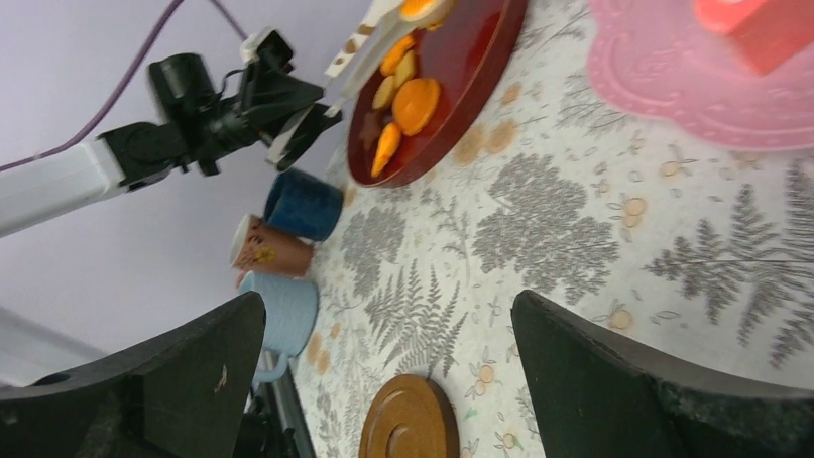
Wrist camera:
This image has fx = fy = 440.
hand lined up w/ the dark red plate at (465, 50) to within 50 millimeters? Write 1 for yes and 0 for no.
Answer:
0
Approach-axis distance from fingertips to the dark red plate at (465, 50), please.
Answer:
around 35.3 centimeters
